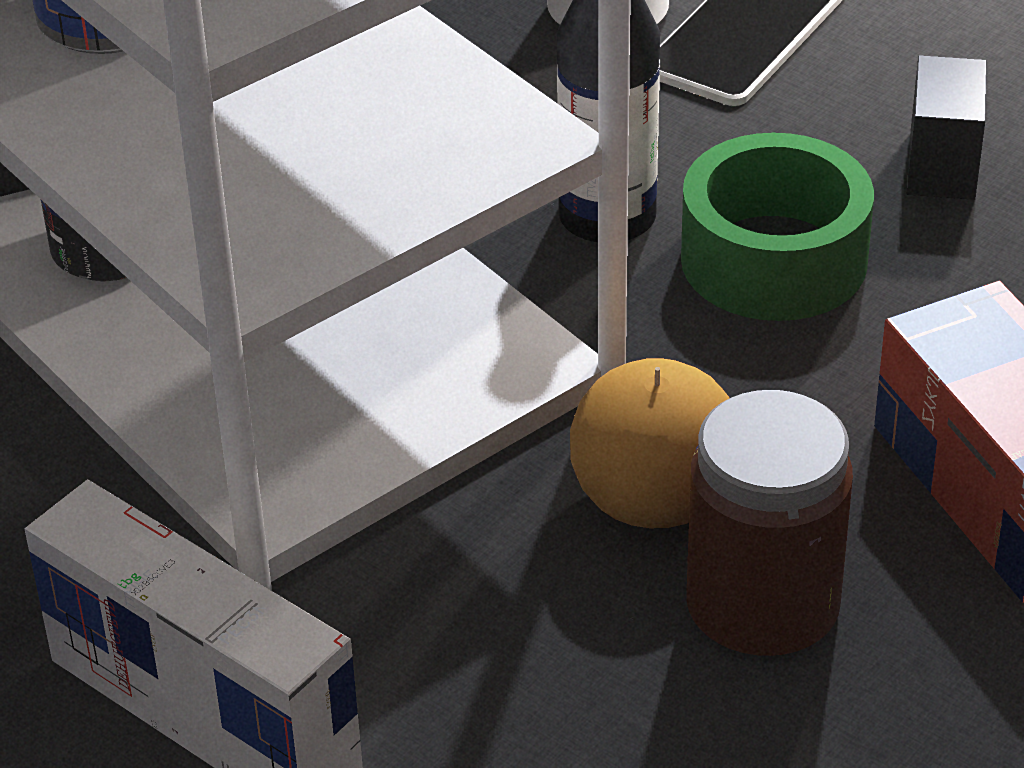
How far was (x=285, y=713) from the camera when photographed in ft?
3.561

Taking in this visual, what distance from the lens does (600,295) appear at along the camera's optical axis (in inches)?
50.91

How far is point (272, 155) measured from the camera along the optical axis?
1.233 metres

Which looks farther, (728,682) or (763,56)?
(763,56)

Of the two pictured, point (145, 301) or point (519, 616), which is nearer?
point (519, 616)

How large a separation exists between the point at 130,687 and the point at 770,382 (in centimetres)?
37.6

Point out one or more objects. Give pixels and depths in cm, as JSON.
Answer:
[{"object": "box", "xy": [191, 640], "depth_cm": 110.4}]

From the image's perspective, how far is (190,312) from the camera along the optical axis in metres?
1.150

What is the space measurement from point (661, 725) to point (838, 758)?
3.17 inches

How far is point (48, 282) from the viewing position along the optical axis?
1.388m

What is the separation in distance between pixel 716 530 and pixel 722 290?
25.0 centimetres

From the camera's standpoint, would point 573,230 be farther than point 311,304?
Yes

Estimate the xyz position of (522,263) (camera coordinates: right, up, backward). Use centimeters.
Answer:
(0.6, 6.6, -141.5)

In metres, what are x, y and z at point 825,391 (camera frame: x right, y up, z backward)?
(0.161, -0.004, -1.334)

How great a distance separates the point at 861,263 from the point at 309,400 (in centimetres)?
30.5

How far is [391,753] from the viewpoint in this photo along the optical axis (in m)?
1.164

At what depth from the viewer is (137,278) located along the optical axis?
3.878ft

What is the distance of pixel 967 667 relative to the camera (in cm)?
119.5
